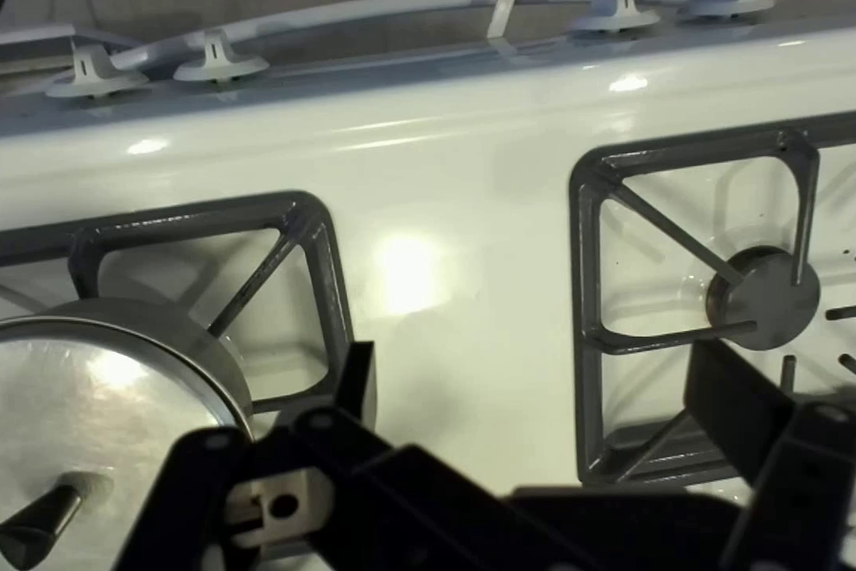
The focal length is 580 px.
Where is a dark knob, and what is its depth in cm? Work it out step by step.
Location: (28, 534)
Edges: (28, 505), (54, 543)
Apparent span = √((54 - 28)² + (543 - 505)²) = 46 px
True span ≈ 2.0 cm
Depth = focal length · true span / apparent span = 580 · 2.0 / 46 = 25.2 cm
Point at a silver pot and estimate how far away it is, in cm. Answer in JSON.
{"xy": [59, 395], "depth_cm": 24.8}
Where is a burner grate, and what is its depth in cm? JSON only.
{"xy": [81, 240], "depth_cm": 31.0}
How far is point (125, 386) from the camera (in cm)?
25.1
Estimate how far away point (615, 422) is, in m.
0.430
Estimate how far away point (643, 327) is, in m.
0.408
